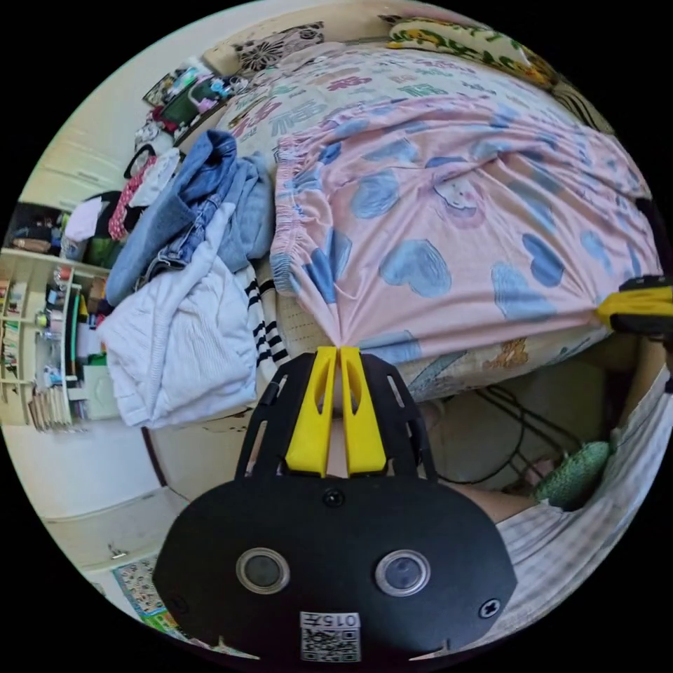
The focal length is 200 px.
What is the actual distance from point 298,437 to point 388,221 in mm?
174

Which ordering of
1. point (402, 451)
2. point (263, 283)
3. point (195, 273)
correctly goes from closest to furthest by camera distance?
point (402, 451), point (195, 273), point (263, 283)

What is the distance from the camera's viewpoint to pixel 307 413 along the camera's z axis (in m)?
0.078

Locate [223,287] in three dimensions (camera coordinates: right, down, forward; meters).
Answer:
(-0.104, -0.051, 0.153)

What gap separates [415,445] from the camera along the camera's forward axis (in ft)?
0.217

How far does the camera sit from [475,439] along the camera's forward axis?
1.708 ft

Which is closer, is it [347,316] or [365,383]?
[365,383]

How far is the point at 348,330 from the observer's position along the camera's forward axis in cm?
14.8

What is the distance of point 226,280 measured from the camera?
152 mm

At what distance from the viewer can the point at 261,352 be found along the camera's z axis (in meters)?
0.162

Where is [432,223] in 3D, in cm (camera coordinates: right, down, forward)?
(8.0, -10.3, 13.9)

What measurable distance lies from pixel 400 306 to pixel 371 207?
97 millimetres

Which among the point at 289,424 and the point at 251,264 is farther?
the point at 251,264

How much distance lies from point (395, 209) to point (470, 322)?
115 millimetres

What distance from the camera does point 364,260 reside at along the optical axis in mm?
154

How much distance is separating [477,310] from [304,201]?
0.611 ft

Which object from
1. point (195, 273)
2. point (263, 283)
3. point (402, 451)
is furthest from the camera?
point (263, 283)

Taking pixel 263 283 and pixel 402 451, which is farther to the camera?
pixel 263 283

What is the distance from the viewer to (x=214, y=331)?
0.133m

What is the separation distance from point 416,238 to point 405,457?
0.159 metres

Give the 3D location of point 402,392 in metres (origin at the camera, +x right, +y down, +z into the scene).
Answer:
(0.029, 0.023, 0.086)

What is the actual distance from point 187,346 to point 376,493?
163mm

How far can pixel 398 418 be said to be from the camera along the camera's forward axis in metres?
0.075
